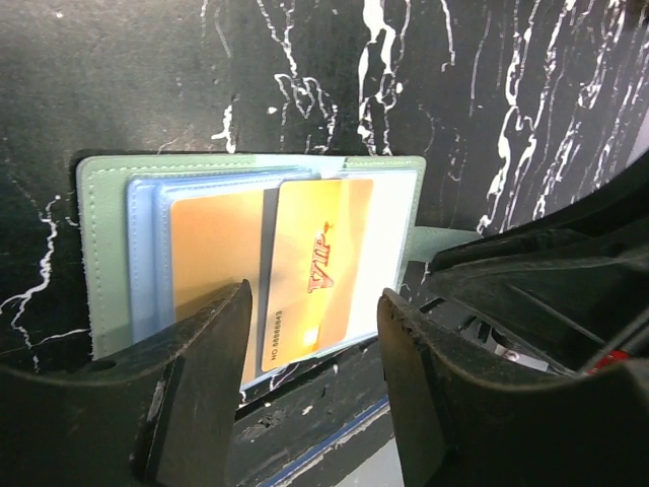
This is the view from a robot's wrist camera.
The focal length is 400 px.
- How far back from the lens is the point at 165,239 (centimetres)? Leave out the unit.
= 12.6
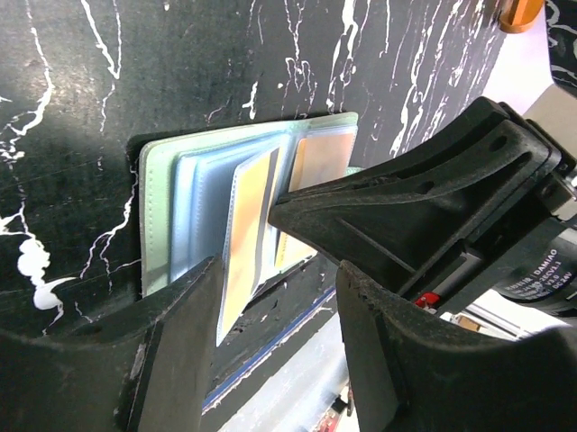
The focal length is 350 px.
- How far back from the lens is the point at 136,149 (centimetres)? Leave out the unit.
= 11.9
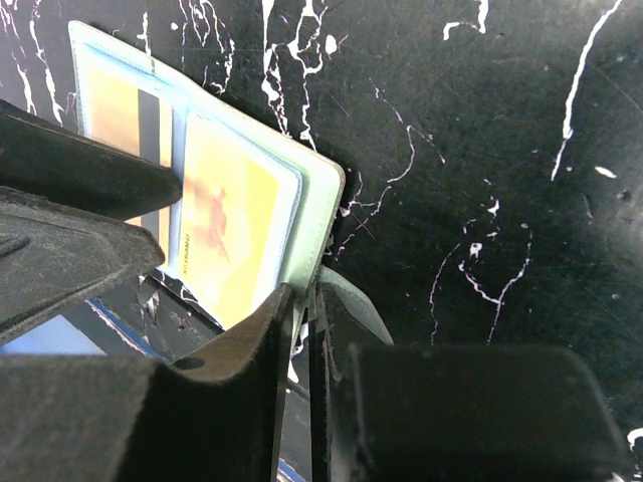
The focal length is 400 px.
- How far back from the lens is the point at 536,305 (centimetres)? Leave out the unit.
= 10.9
